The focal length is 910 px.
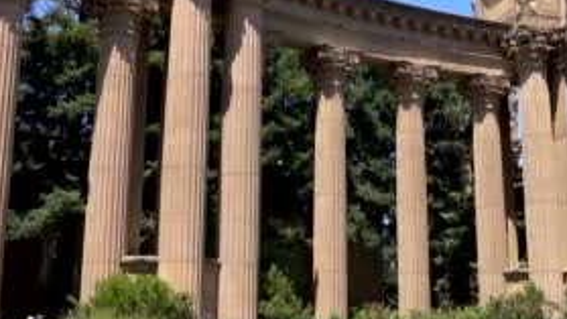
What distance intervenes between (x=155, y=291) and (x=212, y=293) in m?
3.89

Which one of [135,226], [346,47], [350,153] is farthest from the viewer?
[350,153]

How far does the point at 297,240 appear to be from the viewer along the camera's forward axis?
45.7 meters

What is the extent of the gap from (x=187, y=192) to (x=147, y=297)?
4395mm

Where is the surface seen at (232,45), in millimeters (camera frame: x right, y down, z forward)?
(-1570, -3561, 28747)

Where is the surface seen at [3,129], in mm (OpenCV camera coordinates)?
(-6979, -796, 23888)

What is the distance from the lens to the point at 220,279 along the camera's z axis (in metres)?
27.1

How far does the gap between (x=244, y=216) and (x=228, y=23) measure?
6.13 metres

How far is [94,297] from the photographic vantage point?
75.6 ft

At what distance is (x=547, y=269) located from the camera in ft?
112

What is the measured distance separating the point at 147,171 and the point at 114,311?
1883 cm

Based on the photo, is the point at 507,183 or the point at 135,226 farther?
the point at 507,183

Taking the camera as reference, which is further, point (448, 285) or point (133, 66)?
point (448, 285)

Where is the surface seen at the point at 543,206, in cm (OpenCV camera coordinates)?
(1008, 184, 3483)

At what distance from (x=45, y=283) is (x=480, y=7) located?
23559 mm

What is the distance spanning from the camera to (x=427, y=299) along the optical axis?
33663mm

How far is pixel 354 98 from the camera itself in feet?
161

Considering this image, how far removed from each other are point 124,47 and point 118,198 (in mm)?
4474

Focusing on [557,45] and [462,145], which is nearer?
[557,45]

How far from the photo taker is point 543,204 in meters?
34.9

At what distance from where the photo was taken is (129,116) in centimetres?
2730

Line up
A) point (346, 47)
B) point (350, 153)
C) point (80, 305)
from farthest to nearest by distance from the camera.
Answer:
point (350, 153) > point (346, 47) > point (80, 305)

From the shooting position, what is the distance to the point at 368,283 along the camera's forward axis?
5013cm
